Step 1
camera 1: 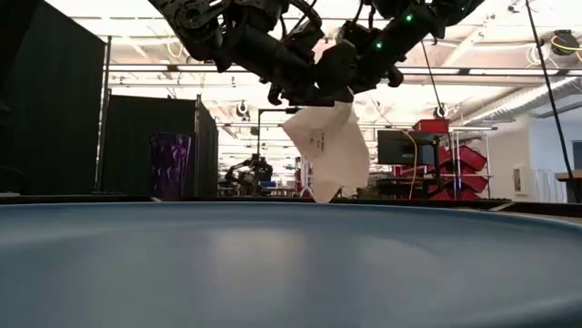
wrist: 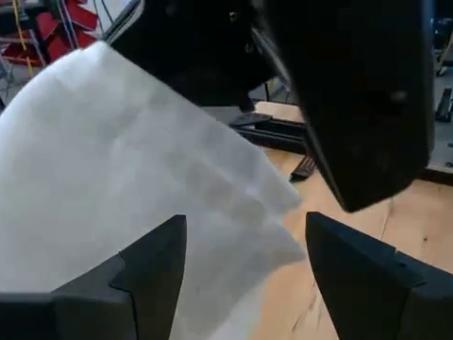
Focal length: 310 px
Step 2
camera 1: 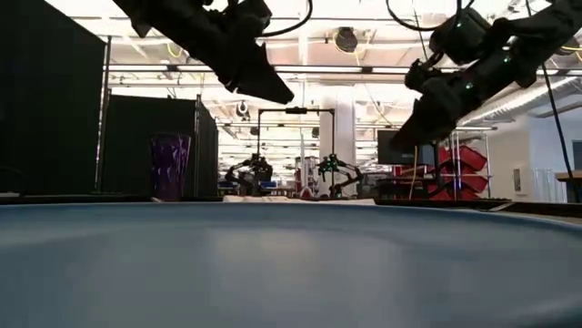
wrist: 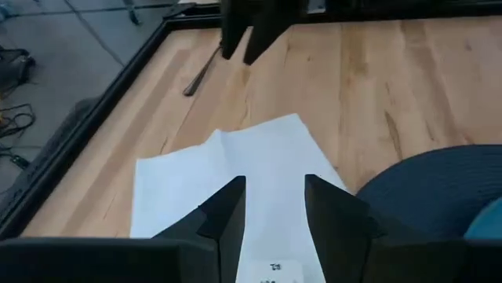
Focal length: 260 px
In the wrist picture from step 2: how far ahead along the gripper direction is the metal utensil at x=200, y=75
Approx. 36.1 cm.
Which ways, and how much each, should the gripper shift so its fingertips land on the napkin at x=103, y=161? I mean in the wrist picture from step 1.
Left 5.1 cm, up 2.2 cm, forward 0.6 cm.
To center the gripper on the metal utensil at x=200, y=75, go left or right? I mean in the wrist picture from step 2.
Left.
